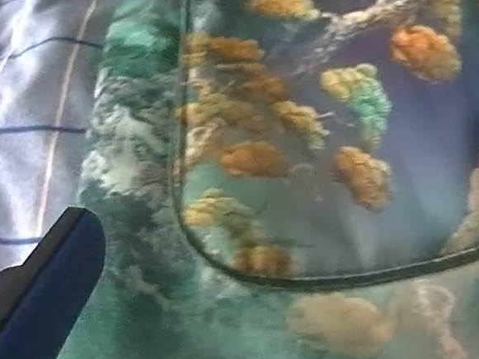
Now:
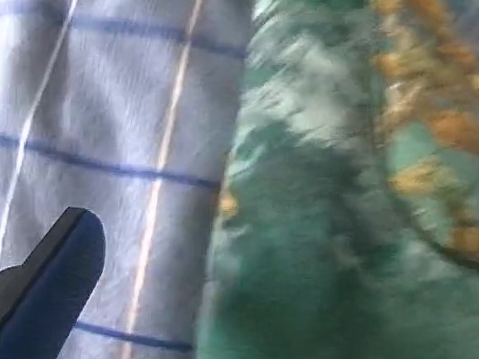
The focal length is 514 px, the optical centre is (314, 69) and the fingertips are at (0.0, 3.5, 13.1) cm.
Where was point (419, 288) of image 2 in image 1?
[214, 307]
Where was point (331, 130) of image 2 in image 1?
[129, 182]
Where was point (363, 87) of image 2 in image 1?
[163, 139]
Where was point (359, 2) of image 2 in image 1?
[173, 63]
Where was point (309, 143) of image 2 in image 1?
[112, 196]
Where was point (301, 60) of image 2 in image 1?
[115, 127]
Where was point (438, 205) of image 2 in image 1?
[222, 231]
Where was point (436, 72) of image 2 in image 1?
[233, 110]
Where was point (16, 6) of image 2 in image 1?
out of view
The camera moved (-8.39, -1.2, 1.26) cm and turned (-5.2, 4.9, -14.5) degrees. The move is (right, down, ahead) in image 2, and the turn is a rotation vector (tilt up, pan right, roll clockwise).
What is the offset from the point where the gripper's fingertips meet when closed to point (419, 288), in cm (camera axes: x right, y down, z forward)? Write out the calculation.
In image 1: (214, 307)
Lens distortion: too large to triangulate
Estimated depth ≈ 12.5 cm
Right of the camera ≈ 2.8 cm
Down from the camera ≈ 5.8 cm
From the fingertips = (right, down, depth) − fingertips = (2.8, 5.8, 12.5) − (0.0, 3.5, 13.1) = (2.8, 2.3, -0.6) cm
Would closing now pinch that exact spot? no
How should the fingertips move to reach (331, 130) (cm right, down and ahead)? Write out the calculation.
In image 1: (129, 182)
Lens distortion: significant, but it mostly cancels in the depth
Without the rotation = (129, 182) rotated by (5.2, -4.9, 14.5) degrees = (63, 81)
Disparity in x = 63 − 331 = -268 px
Pixels from centre = 63 − 314 = -251 px
Depth = (focal length × move right − pixels from centre × move ahead) / disparity = (514 × (-8.39) − (-251) × 1.26) / (-268) = (-4312.46 − (-316.26)) / (-268) = -3996.2 / (-268) = 14.9 cm
Right of the camera = (x − centre x) × depth / focal length = (331 − 314) × 14.9 / 514 = 0.5 cm
Down from the camera = (y − centre y) × depth / focal length = (130 − 69) × 14.9 / 514 = 1.8 cm
From the fingertips = (right, down, depth) − fingertips = (0.5, 1.8, 14.9) − (0.0, 3.5, 13.1) = (0.5, -1.7, 1.8) cm
Would closing now pinch that exact spot? no
